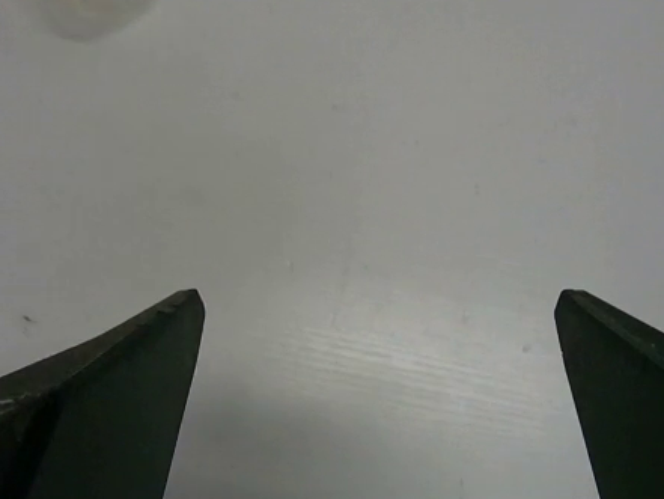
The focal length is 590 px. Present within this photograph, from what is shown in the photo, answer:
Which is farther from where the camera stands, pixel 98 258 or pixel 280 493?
pixel 98 258

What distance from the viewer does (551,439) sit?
1.049 ft

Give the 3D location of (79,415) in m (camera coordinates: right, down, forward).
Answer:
(-0.039, 0.025, 0.096)

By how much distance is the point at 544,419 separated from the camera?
1.056 feet

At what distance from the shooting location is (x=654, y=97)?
1.218ft

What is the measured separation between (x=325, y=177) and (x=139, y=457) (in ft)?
0.807

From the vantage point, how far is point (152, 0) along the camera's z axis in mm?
369

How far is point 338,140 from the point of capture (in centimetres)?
35.3

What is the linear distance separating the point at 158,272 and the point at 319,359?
0.099 metres

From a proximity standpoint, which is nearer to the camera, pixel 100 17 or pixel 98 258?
pixel 98 258

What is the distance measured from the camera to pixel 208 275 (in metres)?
0.332

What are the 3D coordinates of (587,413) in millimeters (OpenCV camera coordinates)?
(55, 35, 125)

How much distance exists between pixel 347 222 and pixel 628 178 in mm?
182

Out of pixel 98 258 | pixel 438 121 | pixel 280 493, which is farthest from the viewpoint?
pixel 438 121

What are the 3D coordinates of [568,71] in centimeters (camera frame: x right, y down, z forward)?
(15.6, -11.7, 37.2)

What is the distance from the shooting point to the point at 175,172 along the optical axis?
0.344m

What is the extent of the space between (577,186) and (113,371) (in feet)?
1.040

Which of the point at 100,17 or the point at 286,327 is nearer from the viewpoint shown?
the point at 286,327

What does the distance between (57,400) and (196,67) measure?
30.3 centimetres

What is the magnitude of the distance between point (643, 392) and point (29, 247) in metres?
0.318

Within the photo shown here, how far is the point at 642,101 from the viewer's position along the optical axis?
37.0cm

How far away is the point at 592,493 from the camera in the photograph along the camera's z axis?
12.38 inches

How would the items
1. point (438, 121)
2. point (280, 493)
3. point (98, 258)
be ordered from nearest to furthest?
1. point (280, 493)
2. point (98, 258)
3. point (438, 121)
